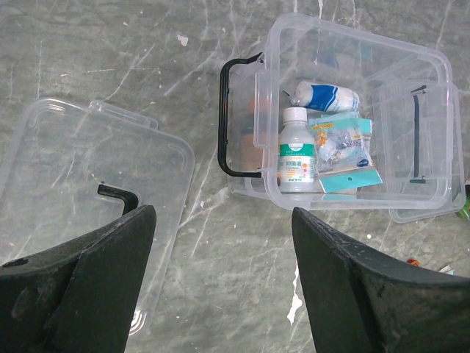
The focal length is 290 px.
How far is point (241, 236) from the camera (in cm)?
35.0
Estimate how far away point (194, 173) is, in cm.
33.2
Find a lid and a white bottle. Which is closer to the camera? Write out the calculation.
Lid: pixel (69, 148), depth ≈ 28.9 cm
White bottle: pixel (328, 98), depth ≈ 35.4 cm
Comparison: 28.9 < 35.4
Closer: lid
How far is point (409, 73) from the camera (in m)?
0.33
